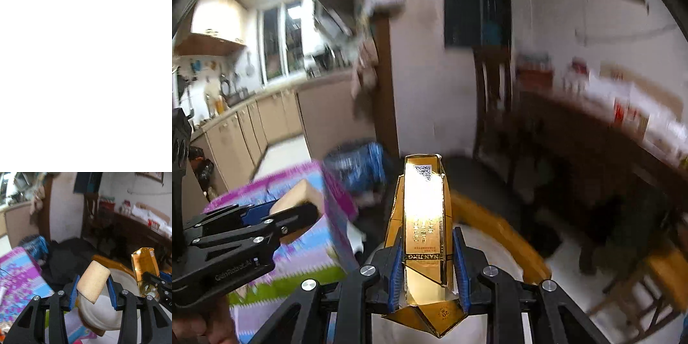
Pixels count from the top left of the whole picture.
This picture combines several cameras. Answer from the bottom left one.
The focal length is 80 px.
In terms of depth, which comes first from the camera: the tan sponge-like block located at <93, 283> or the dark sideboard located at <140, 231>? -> The tan sponge-like block.
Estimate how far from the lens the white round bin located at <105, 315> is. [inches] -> About 13.5 in.
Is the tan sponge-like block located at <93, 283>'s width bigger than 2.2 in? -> No.
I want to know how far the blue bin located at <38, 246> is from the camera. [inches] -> About 30.2 in.
